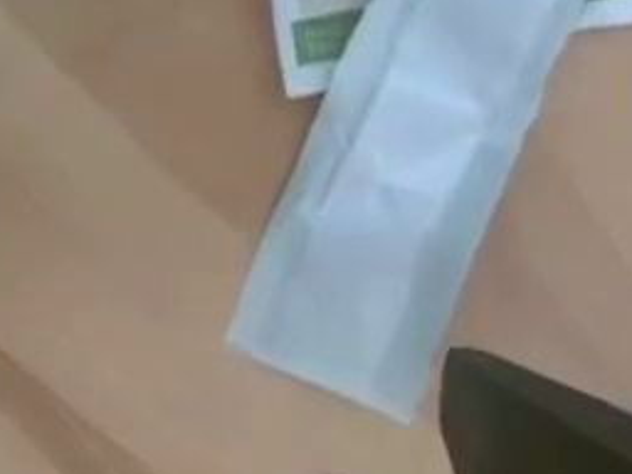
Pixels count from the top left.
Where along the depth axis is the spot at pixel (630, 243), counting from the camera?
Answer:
It's 15.6 cm away.
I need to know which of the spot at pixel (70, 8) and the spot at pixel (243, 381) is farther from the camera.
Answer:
The spot at pixel (243, 381) is farther.
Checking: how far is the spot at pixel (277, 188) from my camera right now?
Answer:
Its depth is about 14.0 cm.
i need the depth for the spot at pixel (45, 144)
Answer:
The camera is 13.1 cm from the spot at pixel (45, 144).
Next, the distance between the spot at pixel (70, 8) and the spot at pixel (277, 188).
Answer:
approx 4.6 cm
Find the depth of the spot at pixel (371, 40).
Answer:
13.4 cm or so.
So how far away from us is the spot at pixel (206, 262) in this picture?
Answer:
It's about 14.0 cm away.
